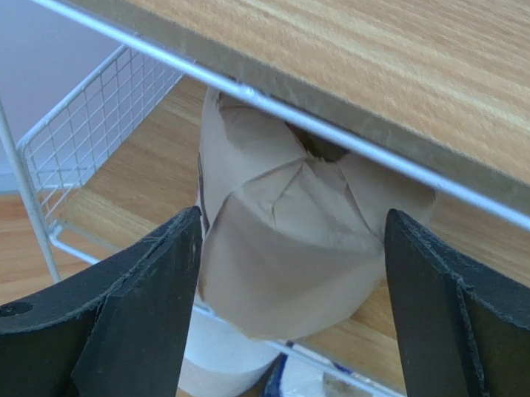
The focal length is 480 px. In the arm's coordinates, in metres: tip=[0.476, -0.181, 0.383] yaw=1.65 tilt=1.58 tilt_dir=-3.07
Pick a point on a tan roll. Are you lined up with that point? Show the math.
Tan roll: pixel (294, 248)
Going straight down, the gripper lands at: (293, 223)
Gap right in the image ≈ 0.004 m
Gap up in the image ≈ 0.000 m
Image right, in the arm's axes = (cos(yaw), sin(yaw)) = (cos(1.65), sin(1.65)) = (-0.079, 0.997)
Image up, in the arm's axes = (-sin(yaw), cos(yaw)) = (-0.997, -0.079)
Move = gap right * image right + gap up * image up = 0.004 * (-0.079, 0.997) + 0.000 * (-0.997, -0.079) = (0.000, 0.004) m
Goal = tip + move = (0.476, -0.181) + (0.000, 0.004) = (0.476, -0.177) m
Distance to move = sqrt(0.000^2 + 0.004^2) = 0.004 m
Lined up (within 0.02 m)? 0.004 < 0.02, so yes
